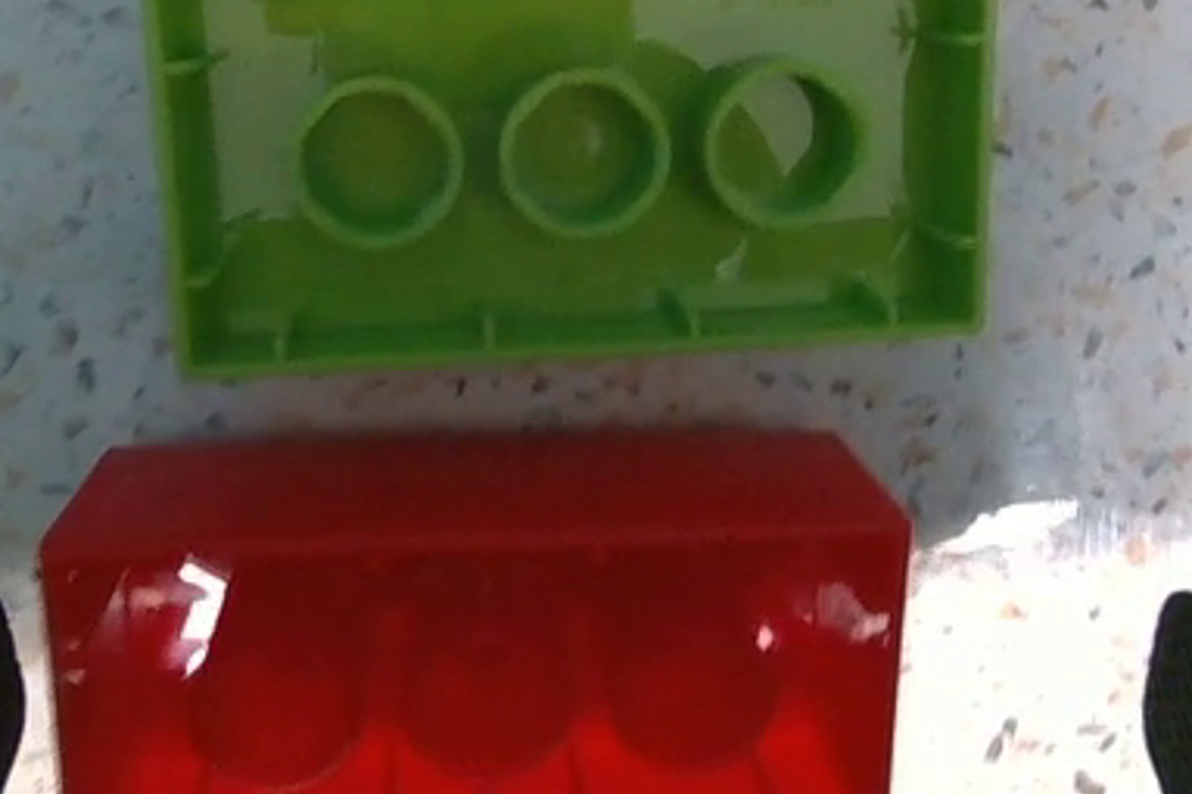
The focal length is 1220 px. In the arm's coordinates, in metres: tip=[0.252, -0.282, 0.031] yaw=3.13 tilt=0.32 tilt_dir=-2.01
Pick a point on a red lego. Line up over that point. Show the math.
Red lego: at (493, 664)
Spot straight below the gripper: (582, 664)
Error right in the picture ≈ -0.006 m
Error up in the picture ≈ 0.001 m
Picture right, in the arm's axes = (cos(yaw), sin(yaw)) = (cos(3.13), sin(3.13)) = (-1.000, 0.012)
Picture up, in the arm's axes = (-sin(yaw), cos(yaw)) = (-0.012, -1.000)
Move = error right × picture right + error up × picture up = -0.006 × (-1.000, 0.012) + 0.001 × (-0.012, -1.000) = (0.006, -0.001) m
Goal = tip + move = (0.252, -0.282) + (0.006, -0.001) = (0.258, -0.283) m
Distance to move = √(0.006² + (-0.001)²) = 0.006 m
Lined up to begin with (within 0.02 m)? 0.006 < 0.02, so yes
